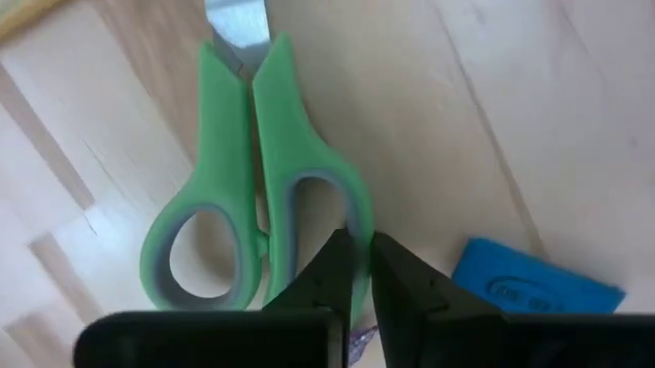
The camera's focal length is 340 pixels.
does the camera sit more than 60 mm from the blue eraser at pixel (536, 281)
Yes or no?
Yes.

what depth is the green-handled scissors at pixel (257, 194) at
Use millimetres. No need to be exact. Just the number.
101

How far from the camera would you say pixel (462, 108) is? Use millimetres. No need to be exact. Just the number.
87

What's the range from the camera to pixel (266, 225)? Use millimetres. No need to be exact. Just the number.
103

